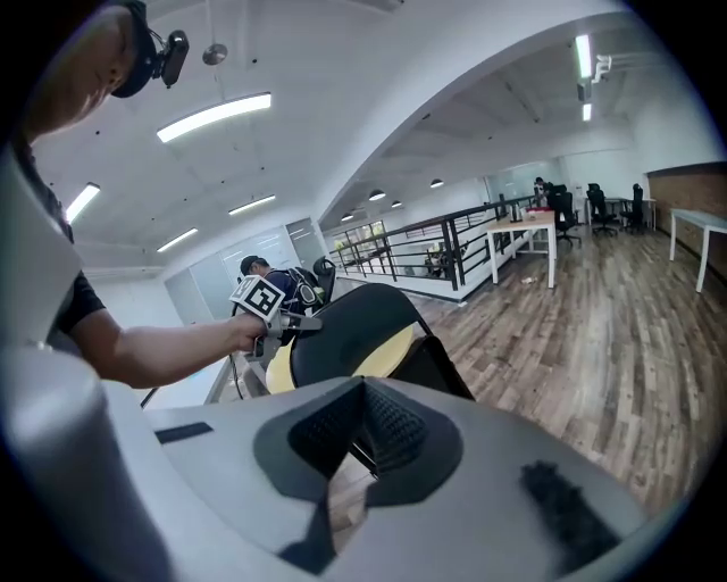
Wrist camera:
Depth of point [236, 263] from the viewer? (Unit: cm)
432
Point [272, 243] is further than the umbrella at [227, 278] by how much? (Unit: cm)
No umbrella in view.
